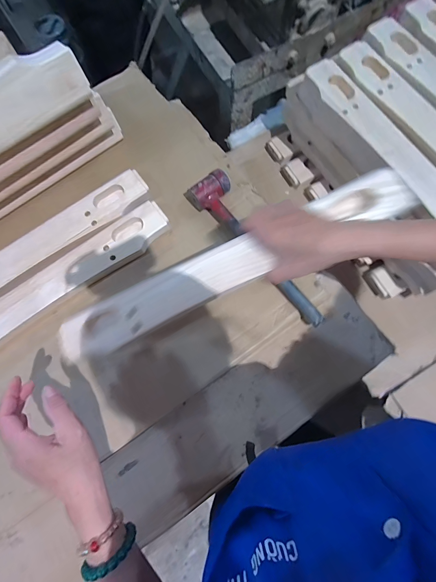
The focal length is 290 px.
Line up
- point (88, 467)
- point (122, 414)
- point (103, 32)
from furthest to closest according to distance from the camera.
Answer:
point (103, 32) → point (122, 414) → point (88, 467)

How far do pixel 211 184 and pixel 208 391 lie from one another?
13.55 inches

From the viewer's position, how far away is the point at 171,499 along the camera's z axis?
421 mm

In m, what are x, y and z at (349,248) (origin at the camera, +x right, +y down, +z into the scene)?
(0.137, -0.044, 0.302)

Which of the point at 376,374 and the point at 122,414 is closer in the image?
the point at 122,414

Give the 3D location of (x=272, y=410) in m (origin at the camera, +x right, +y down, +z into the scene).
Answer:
(0.084, 0.185, 0.445)

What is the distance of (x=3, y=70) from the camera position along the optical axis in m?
0.351

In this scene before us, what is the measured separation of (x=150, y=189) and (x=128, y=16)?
0.683 meters

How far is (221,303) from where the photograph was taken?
466 mm

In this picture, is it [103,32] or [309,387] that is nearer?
[309,387]

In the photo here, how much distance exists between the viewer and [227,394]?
0.454 metres

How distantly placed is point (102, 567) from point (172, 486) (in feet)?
0.519

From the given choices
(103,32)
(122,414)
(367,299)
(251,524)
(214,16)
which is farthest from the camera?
(103,32)

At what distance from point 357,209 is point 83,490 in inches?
17.55

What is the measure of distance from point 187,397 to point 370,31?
0.731 meters

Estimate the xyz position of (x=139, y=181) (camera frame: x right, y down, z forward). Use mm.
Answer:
(-141, -195, 516)

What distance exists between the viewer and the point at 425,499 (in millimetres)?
192

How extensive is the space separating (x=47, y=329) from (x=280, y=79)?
0.716 m

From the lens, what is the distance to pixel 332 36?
613mm

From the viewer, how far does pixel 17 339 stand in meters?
0.482

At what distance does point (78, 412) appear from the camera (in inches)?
17.52

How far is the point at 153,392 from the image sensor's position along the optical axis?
454 millimetres
